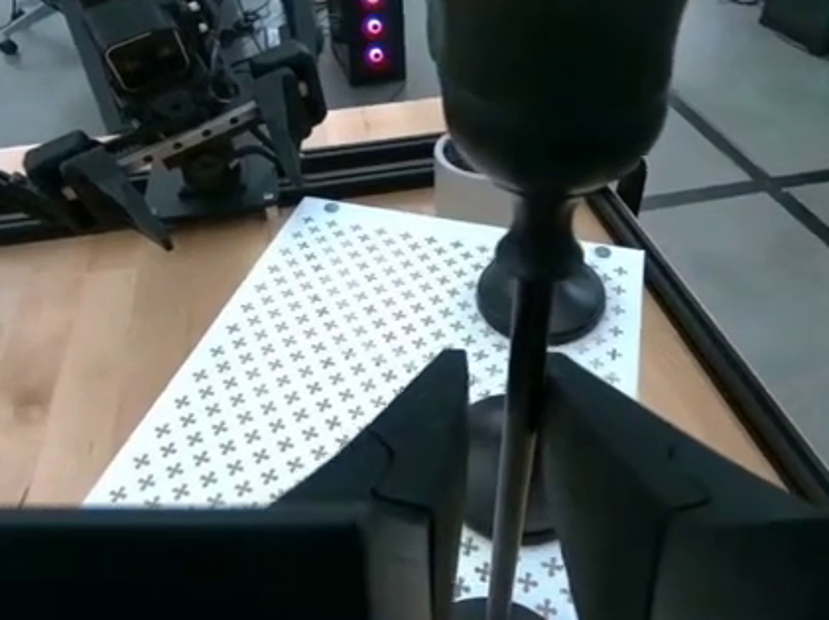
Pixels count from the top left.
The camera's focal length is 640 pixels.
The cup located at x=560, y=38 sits 2.3 in from the gripper's fingertips.
